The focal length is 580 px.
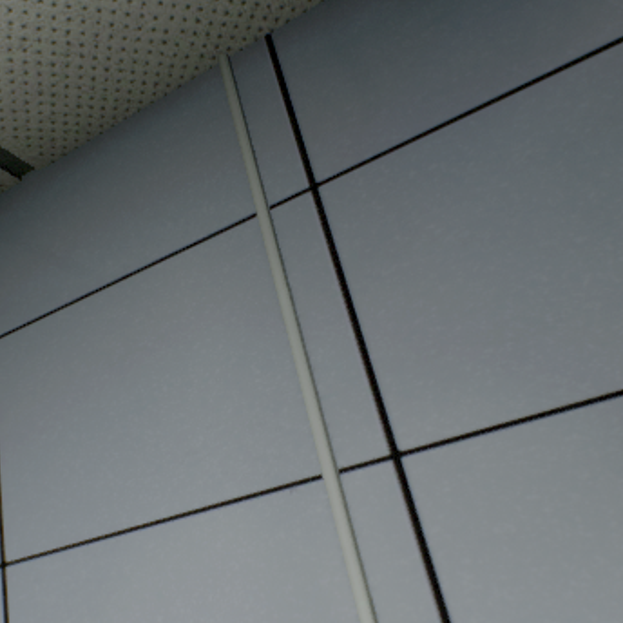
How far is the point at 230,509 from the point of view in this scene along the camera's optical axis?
936 millimetres

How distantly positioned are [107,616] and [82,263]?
702 mm

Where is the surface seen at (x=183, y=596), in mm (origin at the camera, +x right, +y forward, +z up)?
(-215, 921, -476)

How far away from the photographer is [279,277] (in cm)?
101

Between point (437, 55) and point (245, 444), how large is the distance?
737 mm

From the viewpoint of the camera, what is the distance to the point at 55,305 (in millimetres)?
1206

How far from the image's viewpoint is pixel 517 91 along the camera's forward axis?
0.97 meters

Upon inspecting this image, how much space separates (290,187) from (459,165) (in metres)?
0.29

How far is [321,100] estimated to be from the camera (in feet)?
3.62

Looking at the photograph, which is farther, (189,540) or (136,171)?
(136,171)

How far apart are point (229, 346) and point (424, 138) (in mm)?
481

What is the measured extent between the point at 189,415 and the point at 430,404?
1.38 feet

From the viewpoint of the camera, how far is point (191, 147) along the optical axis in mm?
1187

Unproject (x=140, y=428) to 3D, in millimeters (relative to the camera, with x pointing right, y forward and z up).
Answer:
(-323, 1042, -220)

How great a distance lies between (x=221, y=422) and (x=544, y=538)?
51 cm

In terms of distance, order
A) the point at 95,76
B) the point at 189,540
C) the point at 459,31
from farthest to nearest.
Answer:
the point at 95,76 → the point at 459,31 → the point at 189,540

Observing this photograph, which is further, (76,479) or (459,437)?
(76,479)

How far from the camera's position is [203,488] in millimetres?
964

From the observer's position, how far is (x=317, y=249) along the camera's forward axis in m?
1.02

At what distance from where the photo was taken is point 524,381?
84cm

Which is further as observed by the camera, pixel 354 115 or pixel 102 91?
pixel 102 91

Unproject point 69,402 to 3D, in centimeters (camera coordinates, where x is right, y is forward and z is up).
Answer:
(-49, 112, -19)

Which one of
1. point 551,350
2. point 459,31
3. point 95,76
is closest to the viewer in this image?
point 551,350
